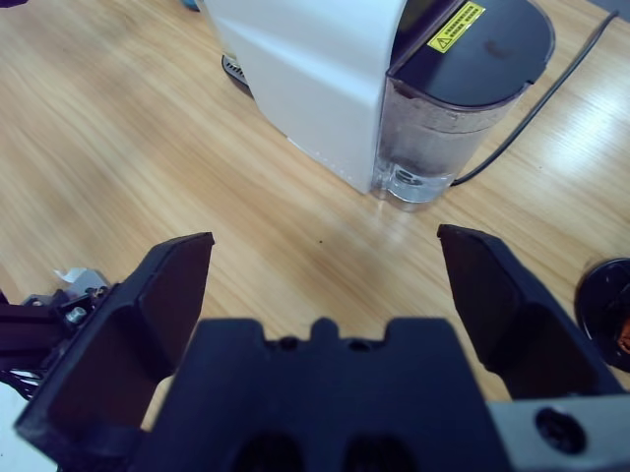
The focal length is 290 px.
point [593, 161] or point [120, 154] nearer to camera

Point [593, 161].

What's the depth of point [530, 177] in this frame?

32.3 cm.

At what distance from the camera does point [338, 254] appear?

32.1 cm.

Checking: how far is point [116, 123] from my camera right now?

39.7 cm.

Give me the direct distance from point [593, 161] to point [190, 37].

55.1 cm.

For this photo, is point [372, 62] or point [190, 37] closer to the camera?

Point [372, 62].

What's the distance between point [120, 154] and point [530, 177]?

50.2 cm.

